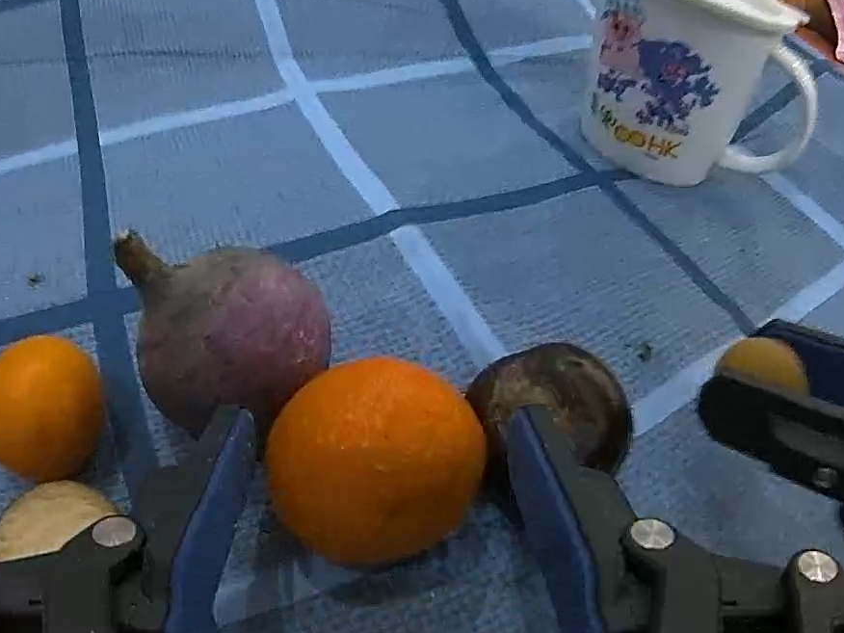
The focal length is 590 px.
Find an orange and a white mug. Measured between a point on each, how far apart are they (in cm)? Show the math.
Orange: pixel (373, 455), depth ≈ 10.8 cm
White mug: pixel (689, 34), depth ≈ 20.4 cm
Gap in the image plane ≈ 18.2 cm
Depth gap = 20.4 - 10.8 = 9.6 cm
Total distance = √(gap in the image plane² + depth gap²) = √(18.2² + 9.6²) = 20.6 cm
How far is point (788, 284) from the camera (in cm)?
21.0
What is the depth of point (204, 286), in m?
0.13
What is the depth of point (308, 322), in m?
0.13
